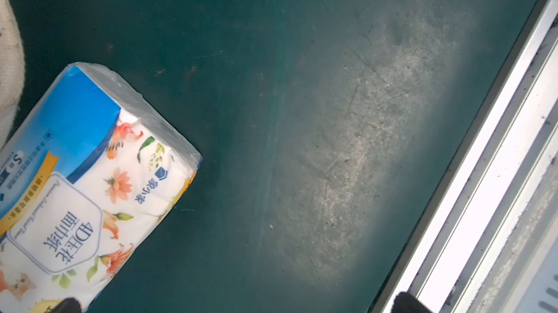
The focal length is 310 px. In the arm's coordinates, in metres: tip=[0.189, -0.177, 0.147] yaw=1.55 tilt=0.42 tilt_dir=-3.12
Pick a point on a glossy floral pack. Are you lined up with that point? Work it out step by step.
Glossy floral pack: pixel (71, 192)
Going straight down, the gripper lands at: (239, 179)
Offset right in the image ≈ -0.083 m
Offset up in the image ≈ 0.013 m (as if seen from straight overhead; perspective puts the point's pixel below the landing spot)
Image right, in the arm's axes = (cos(yaw), sin(yaw)) = (cos(1.55), sin(1.55)) = (0.021, 1.000)
Image up, in the arm's axes = (-sin(yaw), cos(yaw)) = (-1.000, 0.021)
Move = offset right × image right + offset up × image up = -0.083 × (0.021, 1.000) + 0.013 × (-1.000, 0.021) = (-0.015, -0.083) m
Goal = tip + move = (0.189, -0.177) + (-0.015, -0.083) = (0.174, -0.260) m
Length of the move = √((-0.015)² + (-0.083)²) = 0.084 m
Lined up (within 0.02 m)? 0.084 ≥ 0.02, so no
